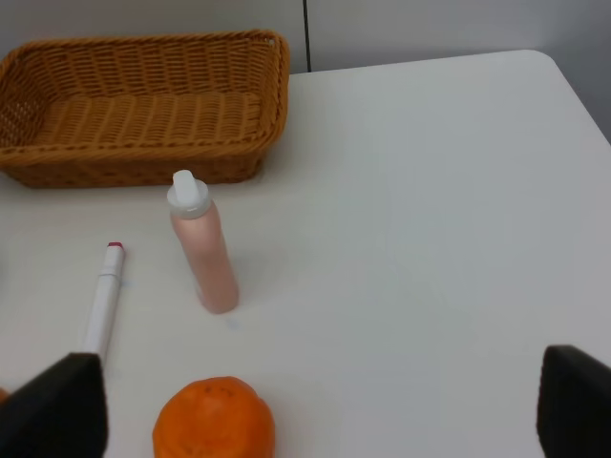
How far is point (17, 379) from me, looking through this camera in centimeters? 42.4
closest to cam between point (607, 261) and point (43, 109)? point (607, 261)
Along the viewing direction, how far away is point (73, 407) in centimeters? 10.5
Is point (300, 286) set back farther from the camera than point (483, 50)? No
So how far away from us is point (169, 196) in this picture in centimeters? 36.3
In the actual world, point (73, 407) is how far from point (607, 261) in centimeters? 45.3
